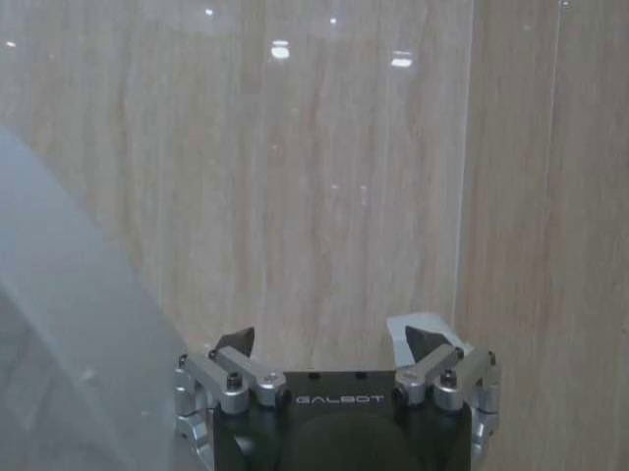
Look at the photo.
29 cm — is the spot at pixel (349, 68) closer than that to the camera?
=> nope
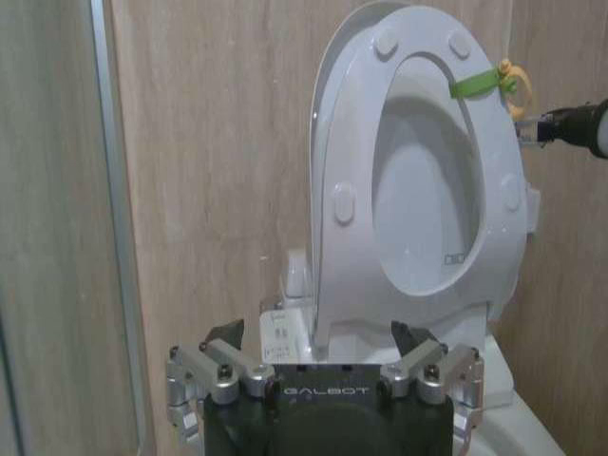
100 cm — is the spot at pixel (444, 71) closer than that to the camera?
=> yep
